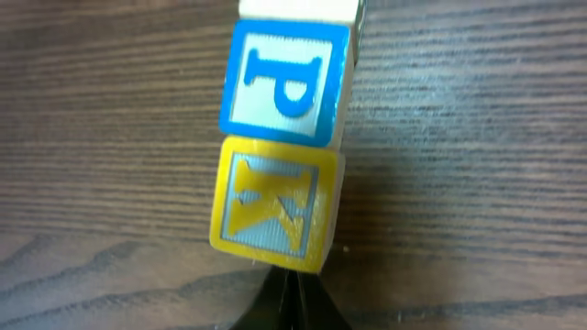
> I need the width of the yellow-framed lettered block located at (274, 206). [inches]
1.2 inches.
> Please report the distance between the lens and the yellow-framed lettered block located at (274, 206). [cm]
7.4 centimetres.
